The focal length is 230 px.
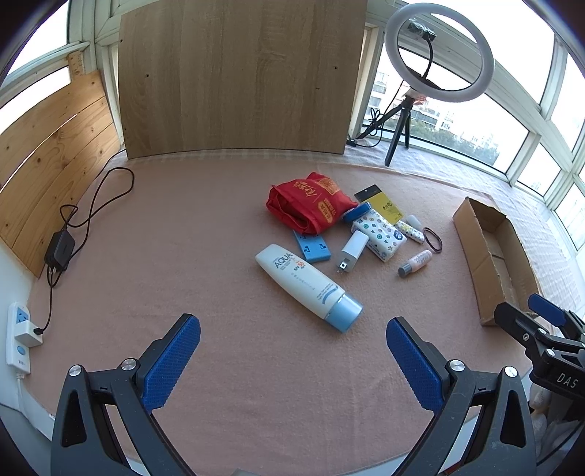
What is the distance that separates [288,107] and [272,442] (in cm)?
56.1

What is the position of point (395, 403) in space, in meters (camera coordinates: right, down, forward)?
(0.120, 0.180, 0.199)

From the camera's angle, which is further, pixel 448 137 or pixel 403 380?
pixel 448 137

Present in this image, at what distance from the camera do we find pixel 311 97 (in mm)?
401

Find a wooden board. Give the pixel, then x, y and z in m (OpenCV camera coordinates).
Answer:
[237, 77], at (-0.116, -0.356, 0.355)

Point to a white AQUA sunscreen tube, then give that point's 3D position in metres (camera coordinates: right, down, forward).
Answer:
(307, 286), at (0.016, 0.042, 0.254)

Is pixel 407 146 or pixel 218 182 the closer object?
pixel 218 182

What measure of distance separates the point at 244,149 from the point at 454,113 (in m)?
0.719

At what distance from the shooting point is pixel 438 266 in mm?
326

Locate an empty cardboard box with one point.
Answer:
(489, 252)

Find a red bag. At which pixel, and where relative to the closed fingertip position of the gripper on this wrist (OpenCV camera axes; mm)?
[311, 205], offset (25, -97, 185)

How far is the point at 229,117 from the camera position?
0.416 m

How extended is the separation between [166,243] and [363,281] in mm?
293

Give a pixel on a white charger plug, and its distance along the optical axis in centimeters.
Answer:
[352, 250], 28.1 centimeters

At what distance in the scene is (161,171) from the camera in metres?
0.406

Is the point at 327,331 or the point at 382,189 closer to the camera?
the point at 327,331

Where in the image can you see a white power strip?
[19, 332]

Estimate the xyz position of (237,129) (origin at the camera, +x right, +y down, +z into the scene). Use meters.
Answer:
(-0.125, -0.267, 0.438)

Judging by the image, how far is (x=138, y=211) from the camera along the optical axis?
0.332m

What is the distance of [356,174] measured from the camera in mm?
449

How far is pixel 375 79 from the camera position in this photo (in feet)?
1.455

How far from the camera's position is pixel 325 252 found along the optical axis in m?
0.308

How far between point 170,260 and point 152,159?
12.77 inches
